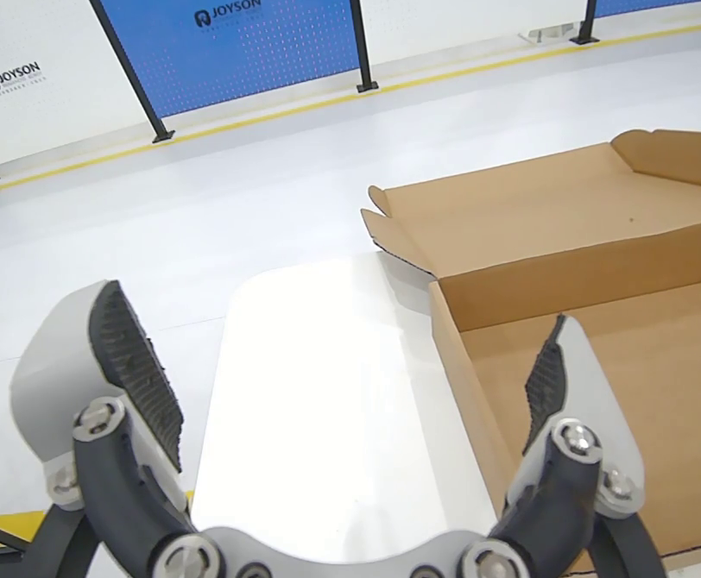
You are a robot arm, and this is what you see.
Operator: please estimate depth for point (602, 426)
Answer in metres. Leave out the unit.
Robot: 0.09
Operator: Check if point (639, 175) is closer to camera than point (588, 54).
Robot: Yes.
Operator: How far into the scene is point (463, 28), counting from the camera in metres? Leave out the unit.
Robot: 2.75
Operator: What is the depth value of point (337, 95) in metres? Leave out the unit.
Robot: 2.84
